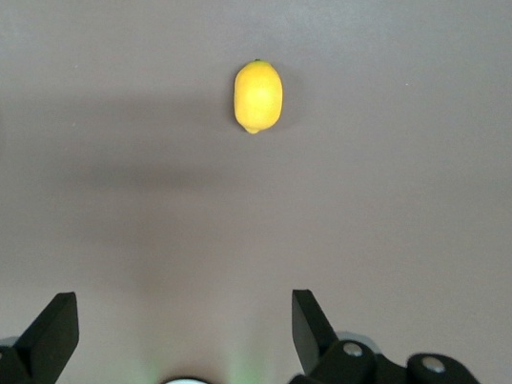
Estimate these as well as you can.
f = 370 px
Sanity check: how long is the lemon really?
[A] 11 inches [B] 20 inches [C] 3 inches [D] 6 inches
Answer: [C] 3 inches
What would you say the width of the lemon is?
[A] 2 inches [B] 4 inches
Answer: [A] 2 inches
